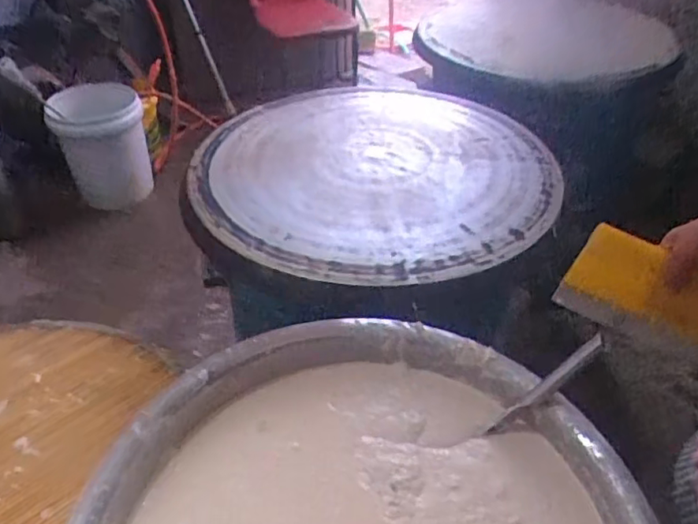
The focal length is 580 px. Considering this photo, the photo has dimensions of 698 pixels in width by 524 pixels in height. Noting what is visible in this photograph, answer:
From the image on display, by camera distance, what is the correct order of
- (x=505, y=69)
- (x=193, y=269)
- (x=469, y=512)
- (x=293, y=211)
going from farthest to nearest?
(x=193, y=269) → (x=505, y=69) → (x=293, y=211) → (x=469, y=512)

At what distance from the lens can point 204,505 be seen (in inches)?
24.43

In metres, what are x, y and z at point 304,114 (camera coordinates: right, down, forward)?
(-0.087, -0.289, 1.149)

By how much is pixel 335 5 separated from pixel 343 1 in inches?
1.60

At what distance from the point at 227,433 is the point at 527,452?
1.140 feet

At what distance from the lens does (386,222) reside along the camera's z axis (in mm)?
879

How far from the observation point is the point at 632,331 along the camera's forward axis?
63.8 cm

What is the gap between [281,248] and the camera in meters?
0.856

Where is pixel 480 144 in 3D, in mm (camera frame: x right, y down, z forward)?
(240, -213, 1061)

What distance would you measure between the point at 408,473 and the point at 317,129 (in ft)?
2.272

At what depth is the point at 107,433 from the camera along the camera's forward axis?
83.0 cm

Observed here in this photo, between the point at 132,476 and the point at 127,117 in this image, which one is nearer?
the point at 132,476

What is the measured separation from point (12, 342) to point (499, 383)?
0.771 metres

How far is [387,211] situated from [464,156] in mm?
224

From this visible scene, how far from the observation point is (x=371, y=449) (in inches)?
26.57

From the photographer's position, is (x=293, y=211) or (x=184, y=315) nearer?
(x=293, y=211)

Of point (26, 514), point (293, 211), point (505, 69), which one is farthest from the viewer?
point (505, 69)

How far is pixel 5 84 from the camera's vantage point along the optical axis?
6.541ft

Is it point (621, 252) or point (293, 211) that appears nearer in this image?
point (621, 252)

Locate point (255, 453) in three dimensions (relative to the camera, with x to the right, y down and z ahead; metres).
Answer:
(-0.106, 0.217, 0.664)

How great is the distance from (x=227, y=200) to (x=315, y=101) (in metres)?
0.345

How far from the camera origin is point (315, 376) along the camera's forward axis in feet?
2.458

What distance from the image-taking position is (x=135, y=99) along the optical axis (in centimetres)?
221.3
